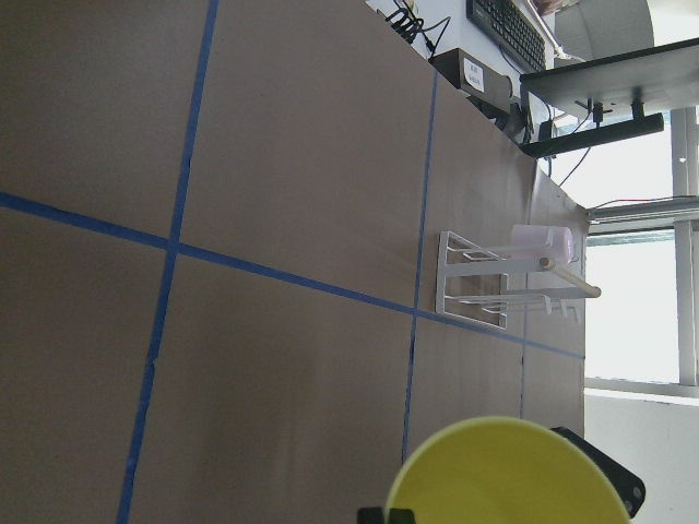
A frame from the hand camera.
- Quick one: the point at [287, 477] or the point at [62, 20], which is farther out from the camera?
- the point at [287, 477]
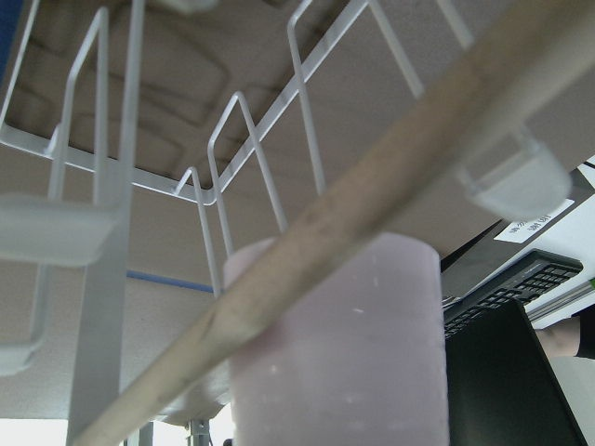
- Quick one: the point at [418, 72] or the point at [575, 126], which is farther out from the camera?
- the point at [575, 126]
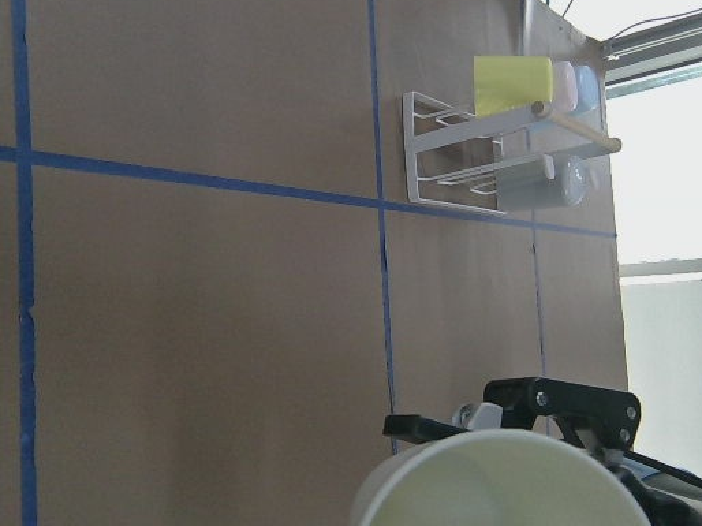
- Quick one: the point at [163, 206] or the point at [383, 328], which is farther out from the camera?
- the point at [383, 328]
